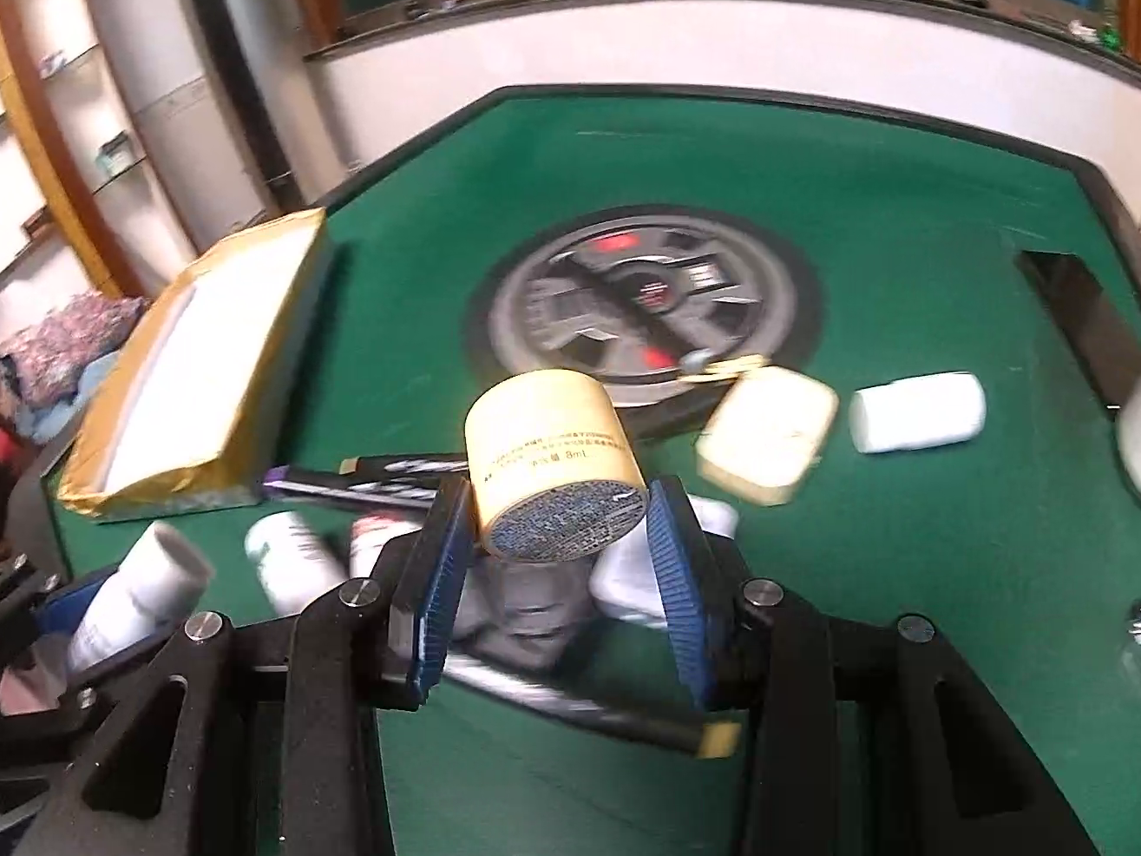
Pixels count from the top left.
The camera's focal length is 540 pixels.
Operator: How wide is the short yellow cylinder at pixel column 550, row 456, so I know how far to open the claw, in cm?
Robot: It's about 3.6 centimetres across.
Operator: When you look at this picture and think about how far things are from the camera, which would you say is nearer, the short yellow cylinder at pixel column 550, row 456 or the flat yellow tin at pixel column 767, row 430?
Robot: It's the short yellow cylinder.
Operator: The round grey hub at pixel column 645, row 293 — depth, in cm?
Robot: Roughly 32.3 centimetres.
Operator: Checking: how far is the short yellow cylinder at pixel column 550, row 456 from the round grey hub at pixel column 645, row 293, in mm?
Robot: Around 230 millimetres, point to point.
